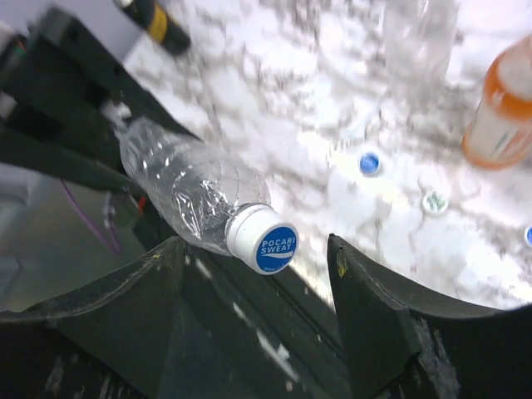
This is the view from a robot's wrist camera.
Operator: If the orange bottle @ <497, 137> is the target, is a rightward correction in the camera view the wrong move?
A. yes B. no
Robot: B. no
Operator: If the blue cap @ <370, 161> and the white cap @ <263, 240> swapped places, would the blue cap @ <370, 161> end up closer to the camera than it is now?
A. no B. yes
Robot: B. yes
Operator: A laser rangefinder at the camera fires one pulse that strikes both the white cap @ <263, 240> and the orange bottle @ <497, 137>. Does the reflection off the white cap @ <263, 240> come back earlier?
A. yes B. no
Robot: A. yes
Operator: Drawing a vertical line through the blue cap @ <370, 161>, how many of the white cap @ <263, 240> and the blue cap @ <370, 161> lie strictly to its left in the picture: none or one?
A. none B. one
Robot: B. one
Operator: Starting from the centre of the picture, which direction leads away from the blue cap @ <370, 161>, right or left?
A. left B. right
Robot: A. left
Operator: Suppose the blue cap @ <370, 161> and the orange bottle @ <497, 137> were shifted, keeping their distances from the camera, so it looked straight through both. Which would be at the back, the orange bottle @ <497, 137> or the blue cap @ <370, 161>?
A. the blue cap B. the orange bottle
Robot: A. the blue cap
